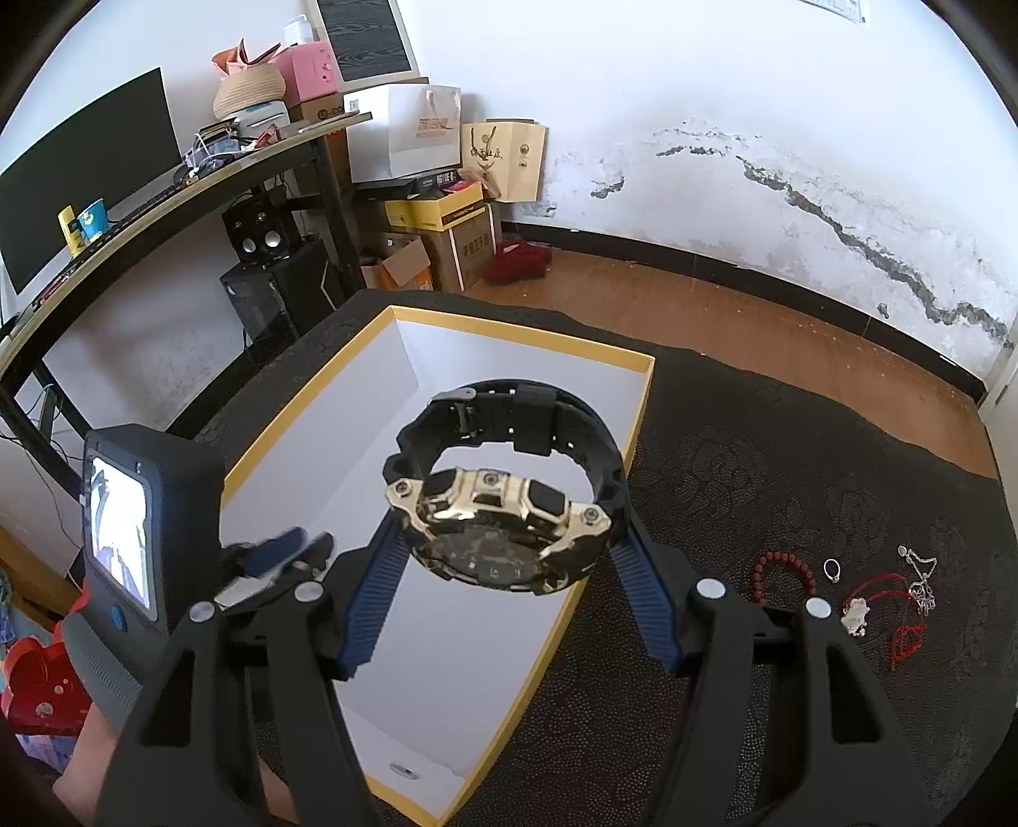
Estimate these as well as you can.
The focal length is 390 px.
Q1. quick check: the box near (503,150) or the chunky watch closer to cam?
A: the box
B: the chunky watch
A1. B

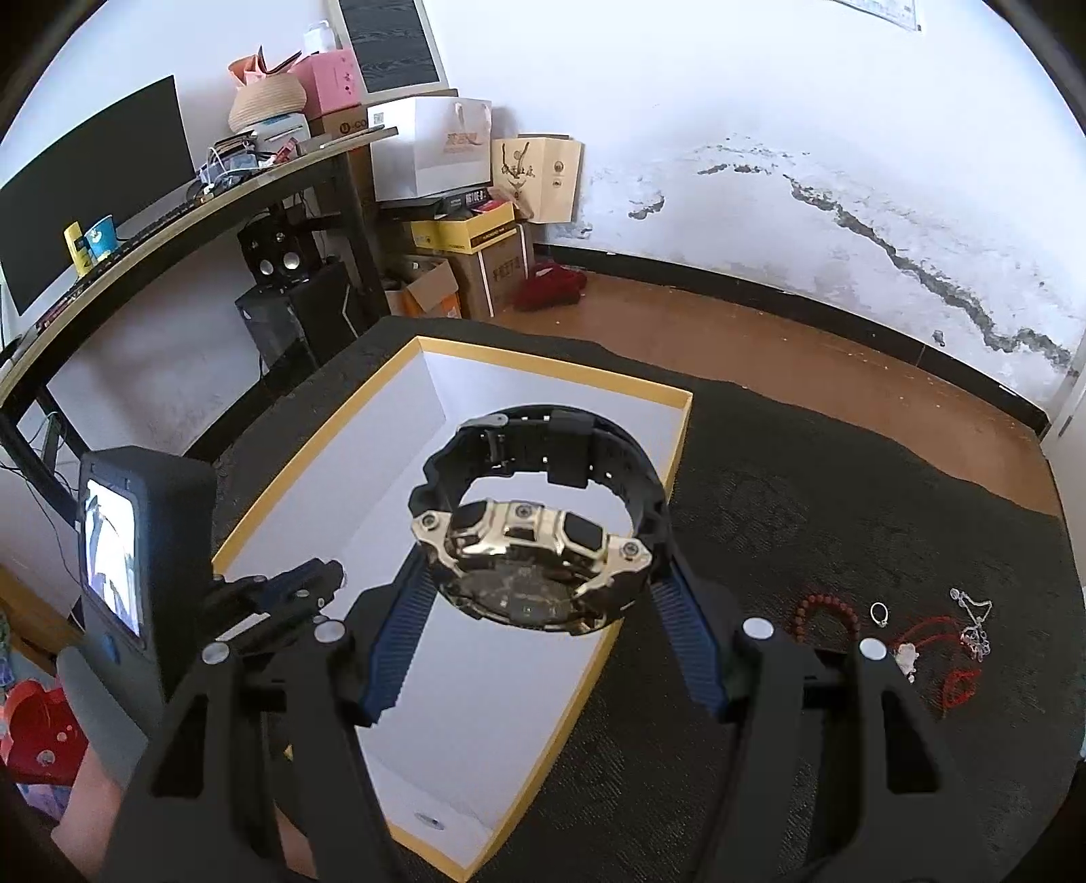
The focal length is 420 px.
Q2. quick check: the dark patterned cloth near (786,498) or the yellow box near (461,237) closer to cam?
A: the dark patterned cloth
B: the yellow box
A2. A

